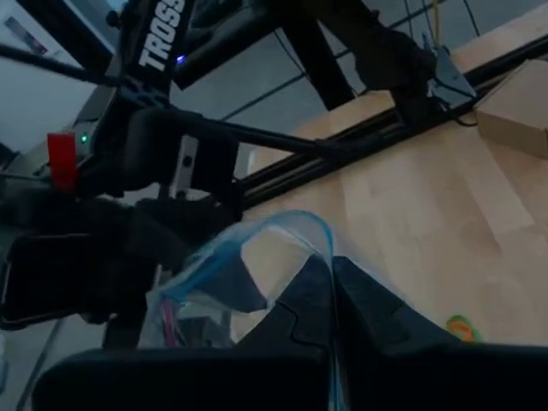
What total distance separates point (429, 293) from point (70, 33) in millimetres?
563

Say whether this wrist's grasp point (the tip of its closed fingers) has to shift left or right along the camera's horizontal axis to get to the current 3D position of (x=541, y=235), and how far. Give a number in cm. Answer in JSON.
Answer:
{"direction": "right", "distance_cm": 27.2}

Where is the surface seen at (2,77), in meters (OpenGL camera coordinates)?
(-3.145, 1.491, -4.408)

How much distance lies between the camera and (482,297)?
37.9 cm

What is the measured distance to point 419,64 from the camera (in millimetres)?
508

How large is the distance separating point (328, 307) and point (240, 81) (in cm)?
312.1

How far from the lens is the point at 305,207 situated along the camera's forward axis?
0.625m

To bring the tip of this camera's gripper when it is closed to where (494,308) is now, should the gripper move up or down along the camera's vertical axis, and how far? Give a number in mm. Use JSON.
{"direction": "down", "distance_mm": 87}

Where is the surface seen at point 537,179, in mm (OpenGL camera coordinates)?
(313, 30, -424)

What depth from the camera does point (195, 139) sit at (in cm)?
21.5

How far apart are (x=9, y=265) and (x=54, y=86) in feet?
17.284

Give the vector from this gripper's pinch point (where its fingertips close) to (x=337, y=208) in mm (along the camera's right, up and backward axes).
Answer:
(85, 14, -471)

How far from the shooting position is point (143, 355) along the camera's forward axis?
0.036 meters

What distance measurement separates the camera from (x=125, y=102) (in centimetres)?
25.6

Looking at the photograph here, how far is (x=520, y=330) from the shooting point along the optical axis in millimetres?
342

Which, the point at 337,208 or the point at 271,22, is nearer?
the point at 337,208

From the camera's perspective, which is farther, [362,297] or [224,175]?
[224,175]

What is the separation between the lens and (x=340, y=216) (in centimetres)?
56.6

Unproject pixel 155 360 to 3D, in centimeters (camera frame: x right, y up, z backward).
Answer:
(-1.1, -1.5, -3.6)

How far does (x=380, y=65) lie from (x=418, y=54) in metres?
0.061

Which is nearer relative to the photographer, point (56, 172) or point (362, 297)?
point (362, 297)

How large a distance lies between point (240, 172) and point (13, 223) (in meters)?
0.599

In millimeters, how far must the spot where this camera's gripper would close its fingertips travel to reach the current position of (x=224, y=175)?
138

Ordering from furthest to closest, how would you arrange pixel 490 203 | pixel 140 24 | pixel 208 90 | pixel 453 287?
pixel 208 90, pixel 490 203, pixel 453 287, pixel 140 24

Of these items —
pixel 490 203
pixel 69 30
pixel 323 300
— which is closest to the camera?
pixel 323 300

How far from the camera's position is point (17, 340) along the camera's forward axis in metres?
2.343

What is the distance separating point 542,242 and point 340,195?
0.285m
